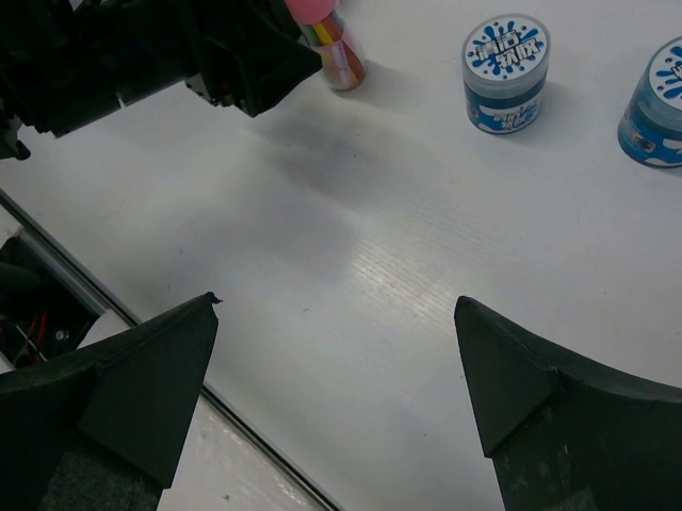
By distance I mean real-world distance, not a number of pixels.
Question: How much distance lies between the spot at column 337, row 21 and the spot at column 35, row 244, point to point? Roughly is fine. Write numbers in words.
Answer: Forty-five centimetres

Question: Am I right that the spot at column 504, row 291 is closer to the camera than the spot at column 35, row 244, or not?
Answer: Yes

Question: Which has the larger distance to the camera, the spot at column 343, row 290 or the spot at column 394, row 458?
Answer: The spot at column 343, row 290

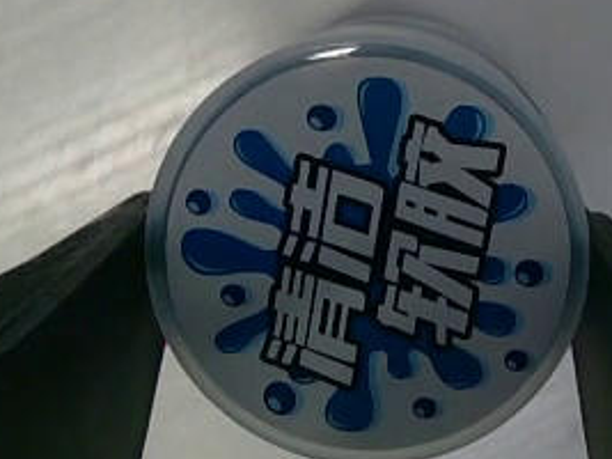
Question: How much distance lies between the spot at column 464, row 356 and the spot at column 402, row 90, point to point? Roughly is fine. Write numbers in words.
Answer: Four centimetres

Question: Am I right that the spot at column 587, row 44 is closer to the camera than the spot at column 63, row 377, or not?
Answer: No

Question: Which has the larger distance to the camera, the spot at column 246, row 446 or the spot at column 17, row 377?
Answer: The spot at column 246, row 446

